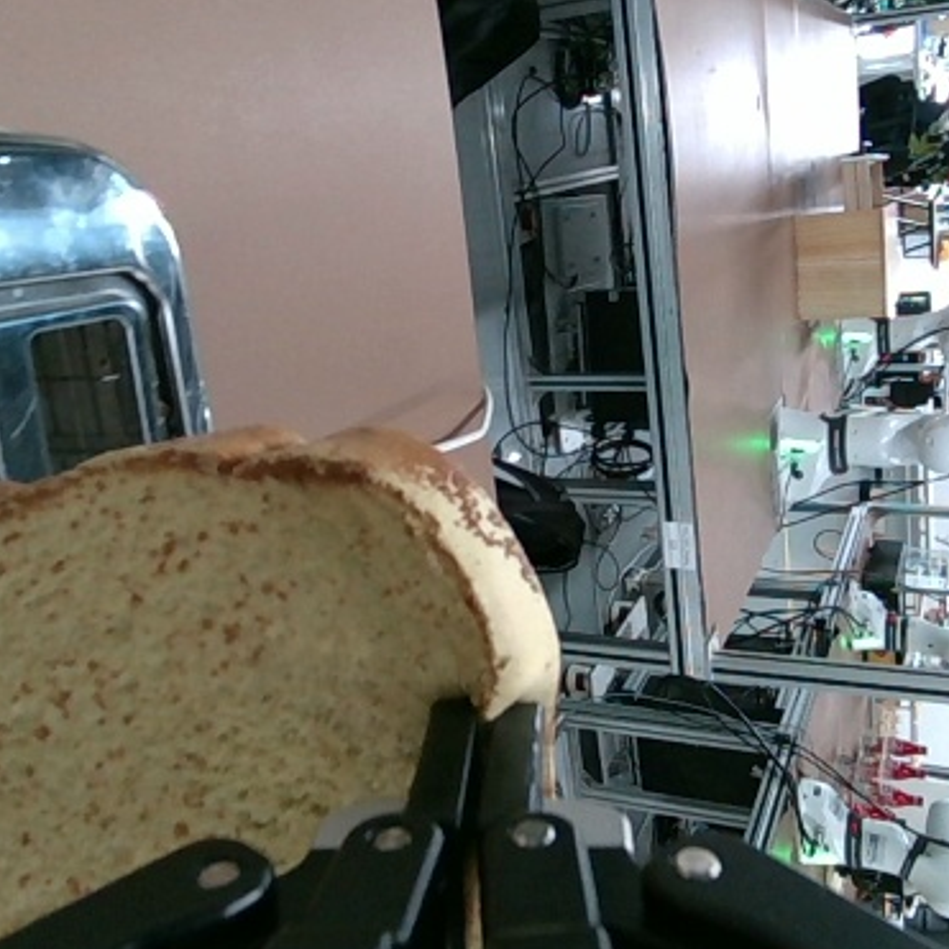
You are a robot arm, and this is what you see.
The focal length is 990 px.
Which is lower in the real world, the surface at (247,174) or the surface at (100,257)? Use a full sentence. The one that's lower is the surface at (247,174).
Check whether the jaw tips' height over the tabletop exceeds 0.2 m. yes
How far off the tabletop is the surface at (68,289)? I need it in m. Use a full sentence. Relative to the tabletop, the height of the surface at (68,289) is 0.180 m.
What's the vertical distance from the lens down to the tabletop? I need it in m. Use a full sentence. The lens's height over the tabletop is 0.426 m.
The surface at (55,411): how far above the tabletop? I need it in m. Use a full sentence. Relative to the tabletop, the height of the surface at (55,411) is 0.175 m.
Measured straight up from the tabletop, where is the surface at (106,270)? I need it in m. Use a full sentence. The surface at (106,270) is 0.181 m above the tabletop.
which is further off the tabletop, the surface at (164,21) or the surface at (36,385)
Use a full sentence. Of the surface at (164,21) and the surface at (36,385), the surface at (36,385) is higher.
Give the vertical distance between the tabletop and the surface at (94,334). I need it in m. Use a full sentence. Relative to the tabletop, the height of the surface at (94,334) is 0.178 m.
